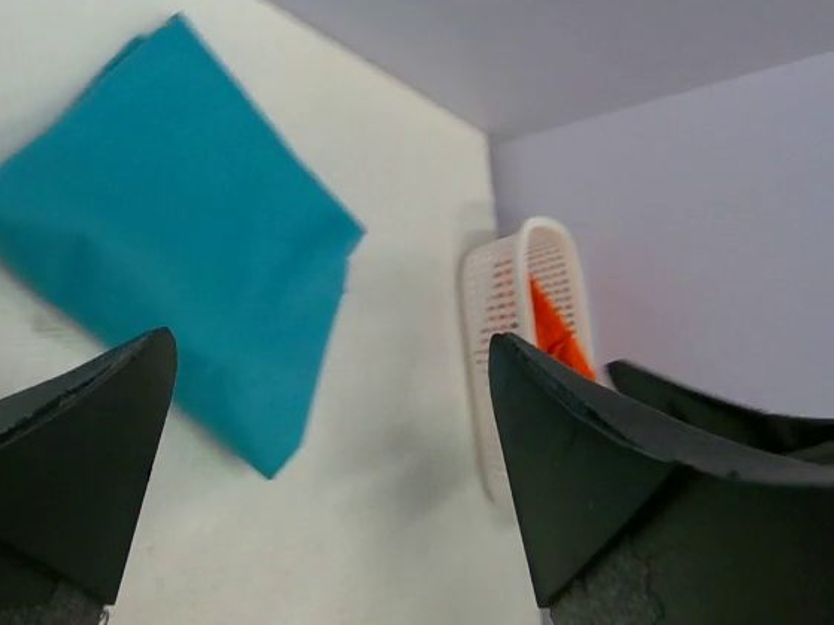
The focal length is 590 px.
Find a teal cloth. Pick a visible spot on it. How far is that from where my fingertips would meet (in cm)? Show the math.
Where the fingertips would meet: at (333, 341), depth ≈ 14.9 cm
Teal cloth: at (158, 208), depth ≈ 34.3 cm
Forward = object depth − fingertip depth = 34.3 − 14.9 = 19.4 cm
Right of the fingertips ≈ -10.9 cm
Down from the fingertips ≈ -5.6 cm
Straight-line distance = √(forward² + right² + down²) = √(19.4² + (-10.9)² + (-5.6)²) = 22.9 cm
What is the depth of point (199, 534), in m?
0.357
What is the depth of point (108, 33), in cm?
36.0
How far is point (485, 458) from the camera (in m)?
0.637
